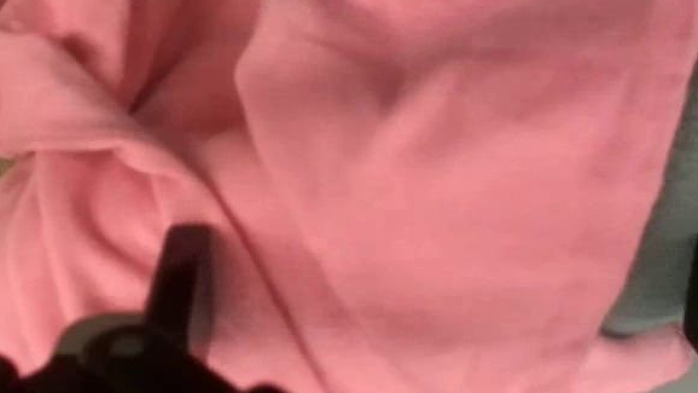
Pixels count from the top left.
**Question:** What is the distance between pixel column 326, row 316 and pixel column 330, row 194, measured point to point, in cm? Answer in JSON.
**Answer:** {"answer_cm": 2.5}

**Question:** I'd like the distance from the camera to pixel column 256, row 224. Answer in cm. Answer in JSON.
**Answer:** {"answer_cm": 15.3}

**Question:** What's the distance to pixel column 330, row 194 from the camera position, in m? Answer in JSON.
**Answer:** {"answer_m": 0.145}

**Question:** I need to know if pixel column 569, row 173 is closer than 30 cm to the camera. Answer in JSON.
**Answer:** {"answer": true}

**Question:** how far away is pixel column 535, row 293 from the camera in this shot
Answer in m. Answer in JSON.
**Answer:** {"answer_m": 0.150}

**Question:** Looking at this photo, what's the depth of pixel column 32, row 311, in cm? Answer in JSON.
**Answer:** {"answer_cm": 15.9}

